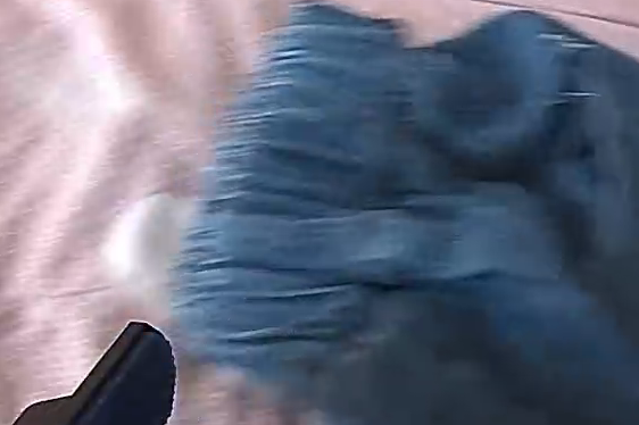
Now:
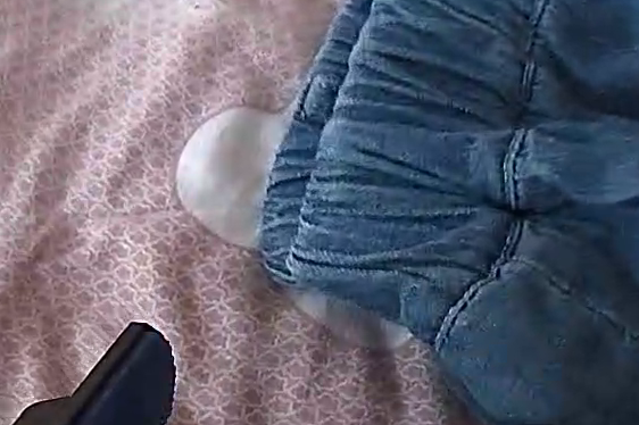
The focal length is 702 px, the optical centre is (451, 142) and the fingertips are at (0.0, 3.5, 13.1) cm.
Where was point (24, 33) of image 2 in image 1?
out of view
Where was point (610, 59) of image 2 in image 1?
[497, 125]
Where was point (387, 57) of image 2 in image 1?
[269, 148]
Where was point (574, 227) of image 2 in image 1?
[433, 299]
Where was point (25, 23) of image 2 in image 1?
out of view
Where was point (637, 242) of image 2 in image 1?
[496, 315]
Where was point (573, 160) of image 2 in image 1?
[427, 239]
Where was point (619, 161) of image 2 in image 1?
[469, 238]
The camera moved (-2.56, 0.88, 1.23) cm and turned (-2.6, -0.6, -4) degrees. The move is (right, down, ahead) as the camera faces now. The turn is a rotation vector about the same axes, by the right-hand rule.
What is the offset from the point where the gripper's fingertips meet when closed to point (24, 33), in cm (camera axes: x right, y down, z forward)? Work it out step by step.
Same point in image 1: out of view, so can't triangulate
Estimated depth ≈ 16.1 cm
Right of the camera ≈ -11.4 cm
Down from the camera ≈ -2.9 cm
From the fingertips = (right, down, depth) - fingertips = (-11.4, -2.9, 16.1) - (0.0, 3.5, 13.1) = (-11.4, -6.4, 3.0) cm
Between the fingers? no
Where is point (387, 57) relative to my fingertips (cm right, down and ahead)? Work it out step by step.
Same point in image 1: (269, 148)
Lens distortion: small
Corrected for the turn = (269, 148) rotated by (2.6, 0.6, 4) degrees = (278, 104)
Disparity in x = 278 - 387 = -109 px
Pixels from centre = 278 - 451 = -173 px
Depth = (focal length × move right - pixels from centre × move ahead) / disparity = (702 × (-2.56) - (-173) × 1.23) / (-109) = (-1797.12 - (-212.79)) / (-109) = -1584.33 / (-109) = 14.5 cm
Right of the camera = (x - centre x) × depth / focal length = (387 - 451) × 14.5 / 702 = -1.3 cm
Down from the camera = (y - centre y) × depth / focal length = (57 - 142) × 14.5 / 702 = -1.8 cm
From the fingertips = (right, down, depth) - fingertips = (-1.3, -1.8, 14.5) - (0.0, 3.5, 13.1) = (-1.3, -5.3, 1.4) cm
Between the fingers? no
